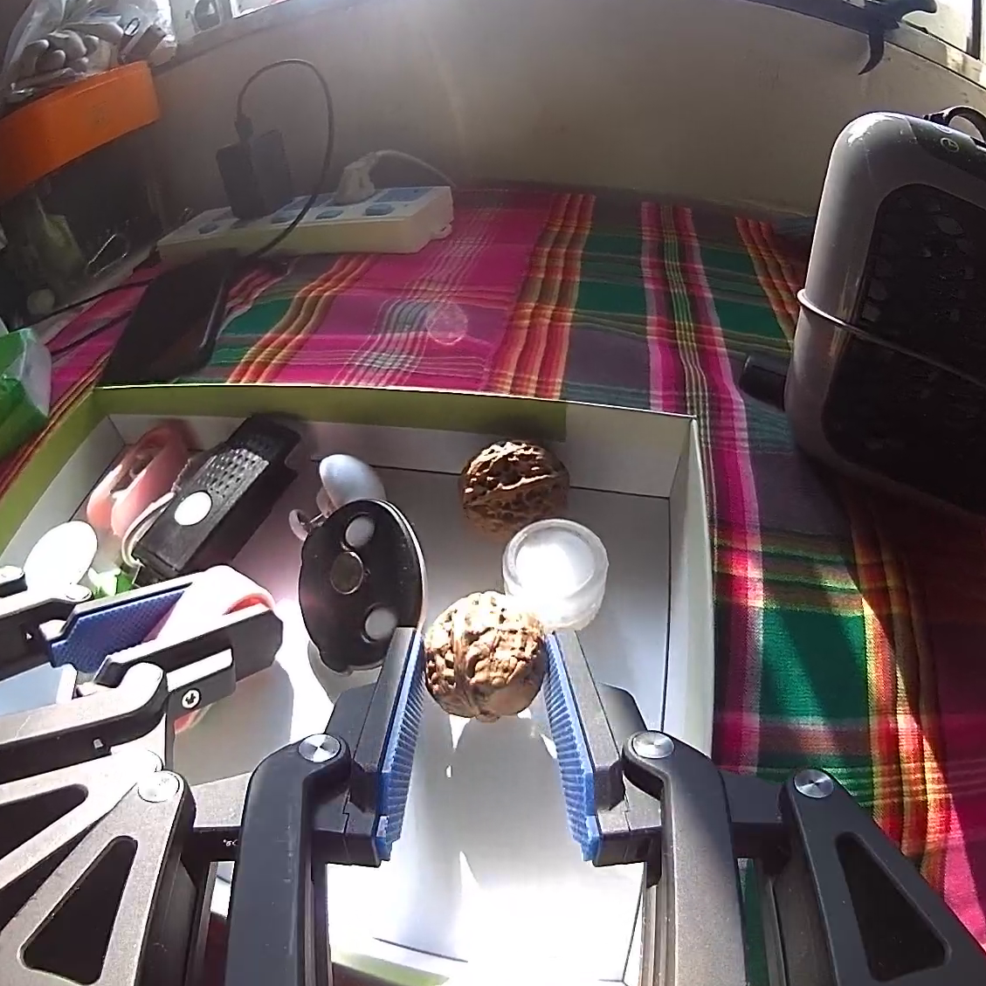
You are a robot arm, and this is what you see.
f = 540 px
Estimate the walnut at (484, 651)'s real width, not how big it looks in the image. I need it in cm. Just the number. 2.5
